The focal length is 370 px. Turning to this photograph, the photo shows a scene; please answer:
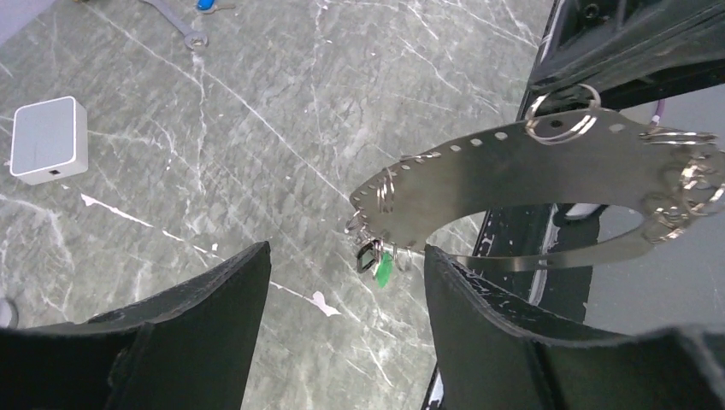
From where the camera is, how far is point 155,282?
377 mm

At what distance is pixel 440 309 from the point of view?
0.116 meters

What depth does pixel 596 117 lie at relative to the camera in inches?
5.01

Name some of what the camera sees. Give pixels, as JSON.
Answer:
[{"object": "black key", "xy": [368, 256]}]

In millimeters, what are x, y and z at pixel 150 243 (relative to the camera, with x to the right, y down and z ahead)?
(-227, 38, 395)

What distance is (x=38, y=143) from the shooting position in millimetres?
422

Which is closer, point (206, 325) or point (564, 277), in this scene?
point (206, 325)

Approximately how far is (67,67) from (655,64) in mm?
648

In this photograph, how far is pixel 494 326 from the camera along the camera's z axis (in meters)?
0.071

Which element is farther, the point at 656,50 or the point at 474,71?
the point at 474,71

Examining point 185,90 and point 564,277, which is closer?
point 564,277

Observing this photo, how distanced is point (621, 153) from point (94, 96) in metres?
0.581

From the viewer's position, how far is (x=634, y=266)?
38.4cm

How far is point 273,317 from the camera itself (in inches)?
14.28

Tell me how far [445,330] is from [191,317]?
2.78 inches

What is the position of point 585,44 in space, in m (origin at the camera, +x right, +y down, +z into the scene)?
(0.082, -0.060, 0.134)

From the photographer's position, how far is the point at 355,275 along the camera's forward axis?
38.2 cm

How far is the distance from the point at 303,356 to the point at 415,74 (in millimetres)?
378
